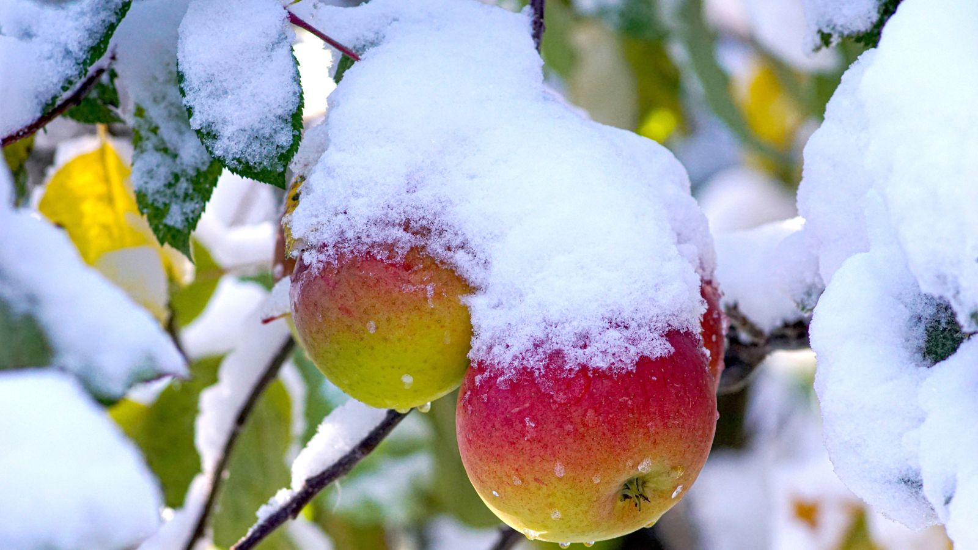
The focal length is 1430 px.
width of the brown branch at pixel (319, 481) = 0.005 metres.
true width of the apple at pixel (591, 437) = 0.065 metres.
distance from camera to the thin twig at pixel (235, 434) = 0.513 metres.
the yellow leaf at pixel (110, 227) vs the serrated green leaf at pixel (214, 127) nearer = The serrated green leaf.
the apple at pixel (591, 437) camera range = 0.359 metres.
